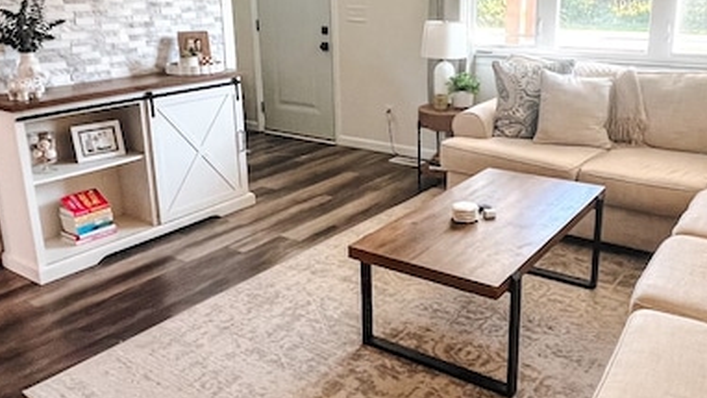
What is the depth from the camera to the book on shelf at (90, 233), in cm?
332.6
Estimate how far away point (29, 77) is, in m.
3.049
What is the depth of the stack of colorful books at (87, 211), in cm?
333.4
